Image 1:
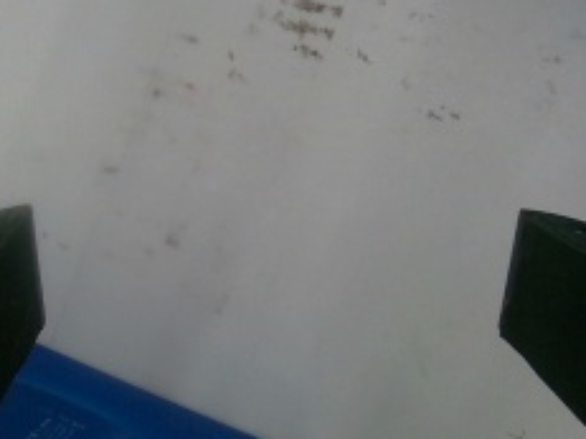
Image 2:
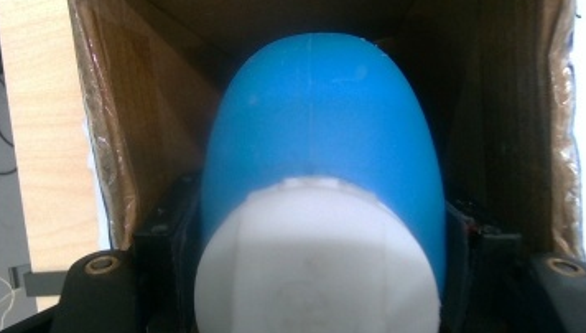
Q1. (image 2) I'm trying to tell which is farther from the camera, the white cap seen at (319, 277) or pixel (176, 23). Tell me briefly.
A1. Pixel (176, 23) is more distant.

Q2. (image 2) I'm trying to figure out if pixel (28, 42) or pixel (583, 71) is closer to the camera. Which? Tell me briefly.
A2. Pretty sure it's pixel (583, 71).

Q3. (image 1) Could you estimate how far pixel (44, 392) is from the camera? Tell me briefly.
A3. Pixel (44, 392) sits about 9.7 inches away.

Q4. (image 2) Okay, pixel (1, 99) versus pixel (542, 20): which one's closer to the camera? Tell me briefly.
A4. Pixel (542, 20), it seems.

